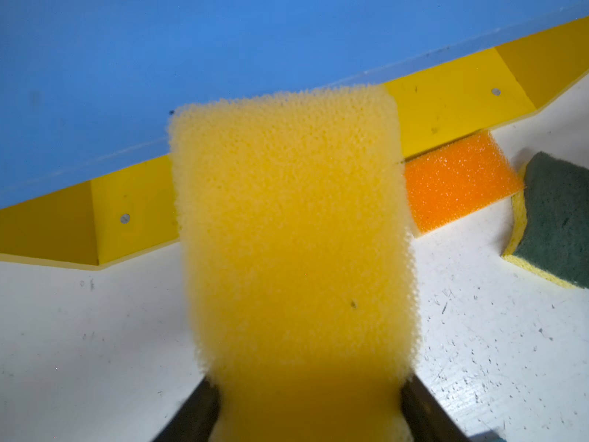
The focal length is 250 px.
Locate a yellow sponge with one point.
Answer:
(292, 229)

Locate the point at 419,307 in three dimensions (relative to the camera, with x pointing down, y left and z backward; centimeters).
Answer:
(7.6, -12.0, -23.1)

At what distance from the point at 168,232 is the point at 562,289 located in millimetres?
388

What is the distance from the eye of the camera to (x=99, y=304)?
10.15 inches

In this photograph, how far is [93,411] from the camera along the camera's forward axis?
0.234 meters

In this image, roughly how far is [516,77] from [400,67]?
9.85 inches

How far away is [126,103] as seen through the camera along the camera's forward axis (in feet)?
0.450

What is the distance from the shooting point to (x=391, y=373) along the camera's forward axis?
7.4cm

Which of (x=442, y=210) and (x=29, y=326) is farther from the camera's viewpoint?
(x=29, y=326)

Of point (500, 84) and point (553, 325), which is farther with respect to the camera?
point (500, 84)

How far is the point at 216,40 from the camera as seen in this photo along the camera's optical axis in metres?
0.144

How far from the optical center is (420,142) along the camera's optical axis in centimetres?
26.1

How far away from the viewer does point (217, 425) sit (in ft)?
0.243

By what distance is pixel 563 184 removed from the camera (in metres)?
0.226

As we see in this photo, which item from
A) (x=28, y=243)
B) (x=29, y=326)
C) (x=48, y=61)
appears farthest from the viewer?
(x=29, y=326)

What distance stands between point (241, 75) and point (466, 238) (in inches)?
9.74

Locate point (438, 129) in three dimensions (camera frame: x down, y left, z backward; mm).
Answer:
(-95, -159, -263)

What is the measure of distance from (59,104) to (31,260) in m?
0.130
